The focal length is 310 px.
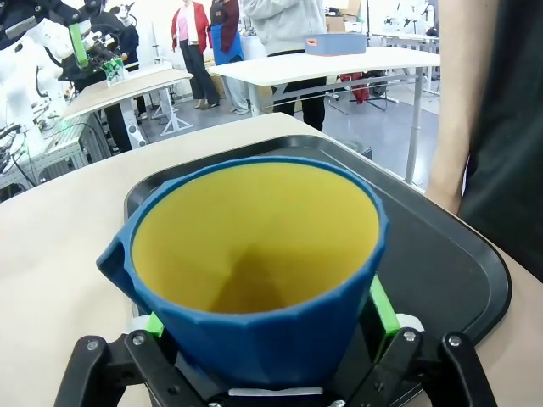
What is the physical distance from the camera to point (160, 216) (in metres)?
0.104

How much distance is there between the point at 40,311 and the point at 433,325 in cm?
31.9

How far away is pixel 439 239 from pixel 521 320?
105 millimetres

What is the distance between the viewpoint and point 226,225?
0.131m

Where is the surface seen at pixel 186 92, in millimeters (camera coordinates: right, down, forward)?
(-1227, -1699, 4044)

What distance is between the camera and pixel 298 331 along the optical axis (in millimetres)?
67

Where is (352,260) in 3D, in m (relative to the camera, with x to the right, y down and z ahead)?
(0.031, 0.019, 0.115)

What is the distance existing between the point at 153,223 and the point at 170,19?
13.785ft

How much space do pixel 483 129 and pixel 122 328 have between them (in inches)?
14.79

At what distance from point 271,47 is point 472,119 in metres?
1.431

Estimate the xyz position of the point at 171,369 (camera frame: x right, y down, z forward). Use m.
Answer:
(-0.028, 0.044, 0.075)

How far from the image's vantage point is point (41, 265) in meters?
0.260

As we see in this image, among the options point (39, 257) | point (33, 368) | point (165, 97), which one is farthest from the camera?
point (165, 97)

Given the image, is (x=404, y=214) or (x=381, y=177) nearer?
(x=404, y=214)

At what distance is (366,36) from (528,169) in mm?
1368

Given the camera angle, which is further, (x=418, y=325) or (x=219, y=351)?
(x=418, y=325)

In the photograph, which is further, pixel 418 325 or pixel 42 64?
pixel 42 64

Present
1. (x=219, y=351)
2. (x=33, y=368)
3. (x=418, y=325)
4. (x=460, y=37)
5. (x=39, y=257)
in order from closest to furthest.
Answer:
1. (x=219, y=351)
2. (x=418, y=325)
3. (x=33, y=368)
4. (x=460, y=37)
5. (x=39, y=257)

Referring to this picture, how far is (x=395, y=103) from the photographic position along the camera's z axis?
338.4 centimetres

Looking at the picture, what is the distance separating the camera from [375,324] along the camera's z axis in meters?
0.103

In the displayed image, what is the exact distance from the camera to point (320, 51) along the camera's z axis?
1.238m

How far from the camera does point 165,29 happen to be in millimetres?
3290

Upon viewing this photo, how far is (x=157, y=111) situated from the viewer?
3751mm
